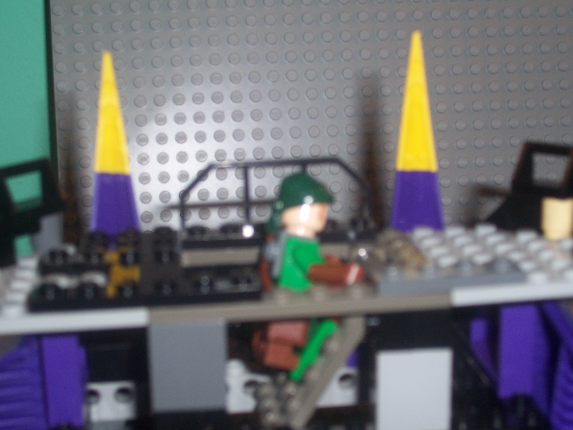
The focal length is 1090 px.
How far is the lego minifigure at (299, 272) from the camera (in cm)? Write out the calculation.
Edge pixels: (326, 187), (292, 379)
Actual span ≈ 4.4 cm
Apparent span = √((326 − 292)² + (379 − 187)²) = 195 px
Distance from the camera = focal length × actual span ÷ apparent span = 1090 × 4.4 ÷ 195 = 24.6 cm
